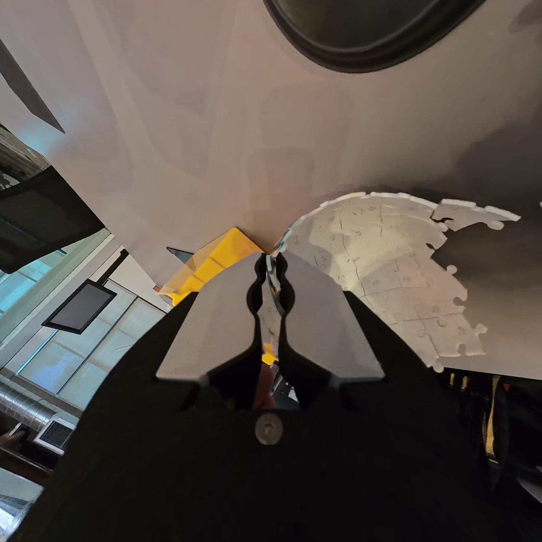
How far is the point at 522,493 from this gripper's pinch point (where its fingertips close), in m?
1.422

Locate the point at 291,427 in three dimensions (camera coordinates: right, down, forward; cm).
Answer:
(0.4, 3.4, 4.9)

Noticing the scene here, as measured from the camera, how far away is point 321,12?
7.9cm

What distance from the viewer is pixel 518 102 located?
0.082 meters

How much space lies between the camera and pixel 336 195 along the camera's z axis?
0.157 m

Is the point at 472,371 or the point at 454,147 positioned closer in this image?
the point at 454,147

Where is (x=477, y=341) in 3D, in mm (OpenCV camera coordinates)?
(120, 41, 132)

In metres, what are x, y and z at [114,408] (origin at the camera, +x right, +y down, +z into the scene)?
(-0.039, 0.034, 0.056)

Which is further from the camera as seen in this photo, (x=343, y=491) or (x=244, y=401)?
(x=244, y=401)

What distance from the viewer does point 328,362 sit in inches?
2.62

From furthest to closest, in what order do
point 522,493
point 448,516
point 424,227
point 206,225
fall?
point 522,493, point 206,225, point 424,227, point 448,516

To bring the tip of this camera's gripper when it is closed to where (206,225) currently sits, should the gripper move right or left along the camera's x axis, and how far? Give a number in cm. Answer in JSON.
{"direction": "left", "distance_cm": 8.9}

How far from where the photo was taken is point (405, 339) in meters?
0.163

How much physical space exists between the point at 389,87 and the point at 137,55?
0.154 m

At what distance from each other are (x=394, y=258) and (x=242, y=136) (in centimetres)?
13.6

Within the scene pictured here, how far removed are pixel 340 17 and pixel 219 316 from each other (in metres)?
0.112

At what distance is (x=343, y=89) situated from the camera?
0.105m

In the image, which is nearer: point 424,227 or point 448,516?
point 448,516

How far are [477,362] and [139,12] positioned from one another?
40.0cm

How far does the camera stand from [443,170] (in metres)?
0.111

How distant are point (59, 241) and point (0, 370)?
4.775 metres

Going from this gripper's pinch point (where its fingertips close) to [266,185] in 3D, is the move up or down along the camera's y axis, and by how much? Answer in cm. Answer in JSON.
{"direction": "up", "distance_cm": 5.9}

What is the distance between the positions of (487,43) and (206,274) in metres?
0.225

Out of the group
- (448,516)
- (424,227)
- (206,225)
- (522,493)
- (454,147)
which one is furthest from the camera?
(522,493)

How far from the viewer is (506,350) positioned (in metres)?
0.206

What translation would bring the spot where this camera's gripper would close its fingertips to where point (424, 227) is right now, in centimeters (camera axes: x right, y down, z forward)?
(8.7, -1.5, -1.4)

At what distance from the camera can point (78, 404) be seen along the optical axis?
3917 mm
